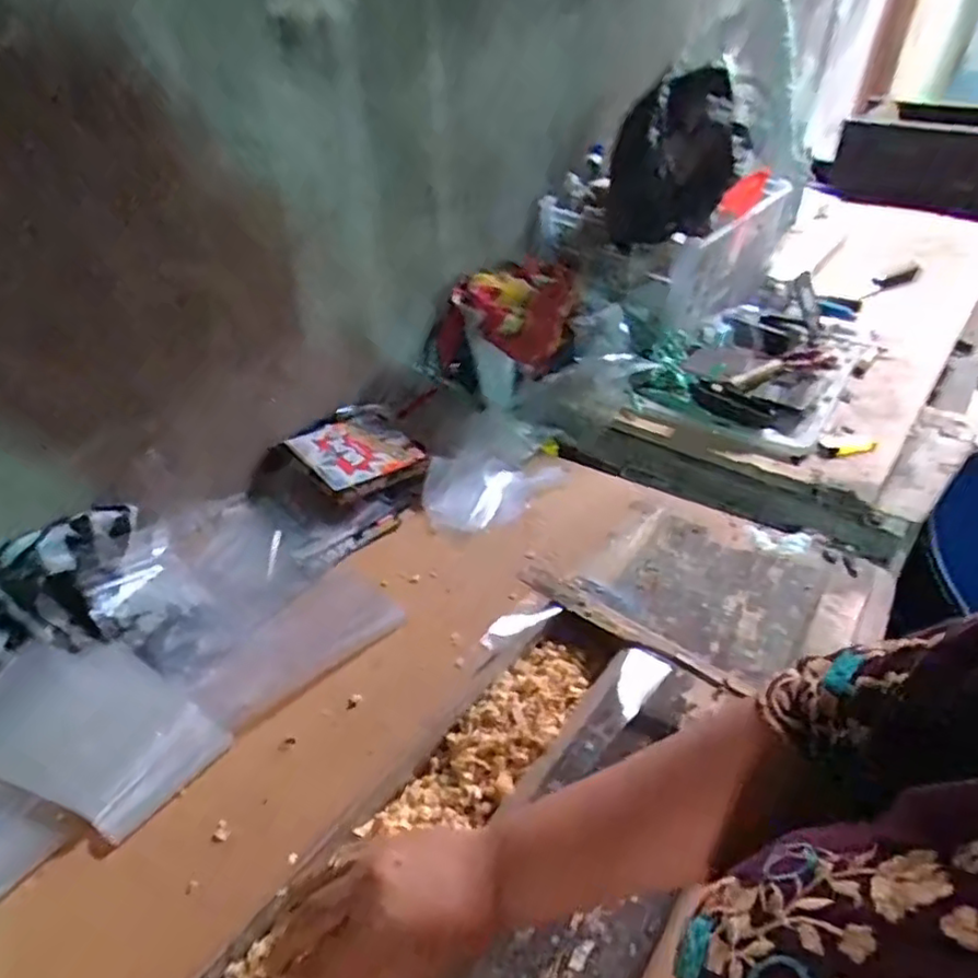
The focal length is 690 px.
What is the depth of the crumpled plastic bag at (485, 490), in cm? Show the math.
Endpoints: (425, 476), (563, 480)
Real size ≈ 17.4 cm
Size in the image = √((563 - 425)² + (480 - 476)²) = 138 px
Depth = focal length × real size / size in the image = 690 × 17.4 / 138 = 87.0 cm
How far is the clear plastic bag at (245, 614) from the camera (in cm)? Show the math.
Endpoints: (137, 528), (325, 674)
Real size ≈ 25.3 cm
Size in the image = √((325 - 137)² + (674 - 528)²) = 238 px
Depth = focal length × real size / size in the image = 690 × 25.3 / 238 = 73.3 cm
